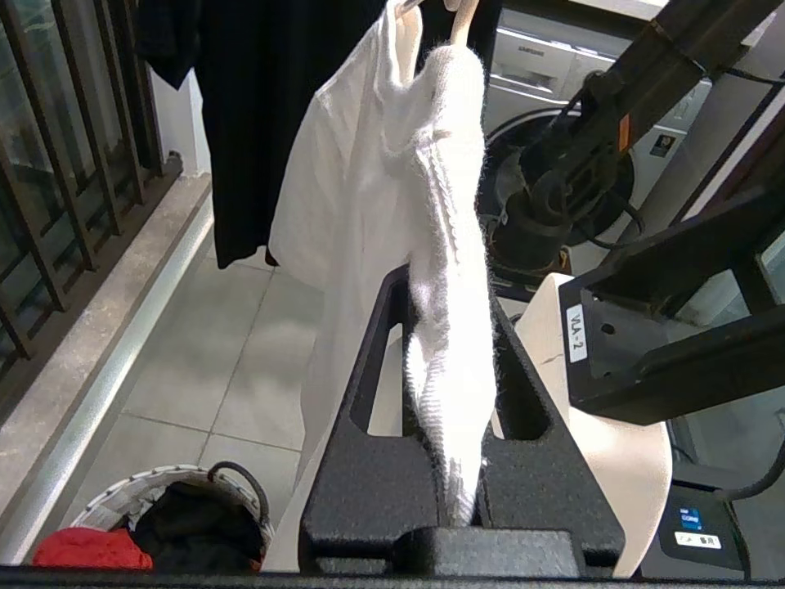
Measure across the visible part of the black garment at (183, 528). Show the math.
Real size ≈ 21.1 cm
Opposite edges: (135, 528), (258, 528)
Size in pixels = 258 - 135 = 123 px
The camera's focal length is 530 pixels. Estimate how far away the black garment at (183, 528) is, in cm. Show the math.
Distance from the camera = focal length * real size / size in pixels = 530 * 21.1 / 123 = 90.9 cm
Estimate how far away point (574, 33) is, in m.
1.28
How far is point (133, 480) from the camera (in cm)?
91.3
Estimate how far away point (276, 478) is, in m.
1.28
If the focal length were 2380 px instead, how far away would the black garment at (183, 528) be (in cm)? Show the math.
Distance from the camera = focal length * real size / size in pixels = 2380 * 21.1 / 123 = 408.3 cm
